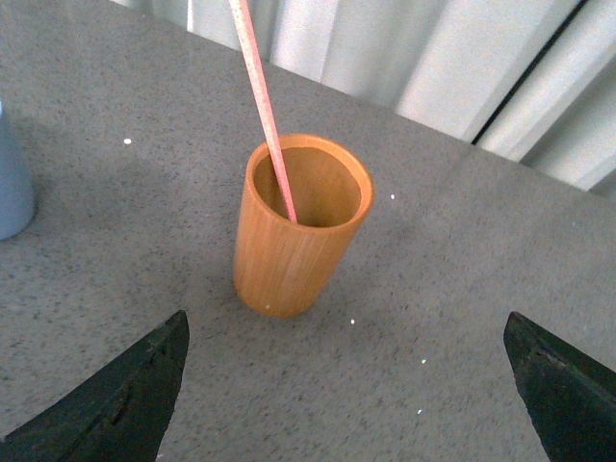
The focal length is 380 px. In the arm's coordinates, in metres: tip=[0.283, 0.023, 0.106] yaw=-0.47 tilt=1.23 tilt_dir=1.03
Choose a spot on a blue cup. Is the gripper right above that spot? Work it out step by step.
Blue cup: at (15, 185)
Going straight down, the gripper lands at: (251, 459)
Offset right in the picture: about -0.196 m
Offset up in the picture: about 0.154 m
Picture right, in the arm's axes = (cos(yaw), sin(yaw)) = (cos(-0.47), sin(-0.47)) = (0.892, -0.453)
Picture up, in the arm's axes = (-sin(yaw), cos(yaw)) = (0.453, 0.892)
Move = offset right * picture right + offset up * picture up = -0.196 * (0.892, -0.453) + 0.154 * (0.453, 0.892) = (-0.105, 0.226) m
Target = tip + move = (0.283, 0.023) + (-0.105, 0.226) = (0.178, 0.249) m
Distance to move = sqrt((-0.105)^2 + 0.226^2) = 0.249 m
Lined up (within 0.02 m)? 0.249 >= 0.02, so no
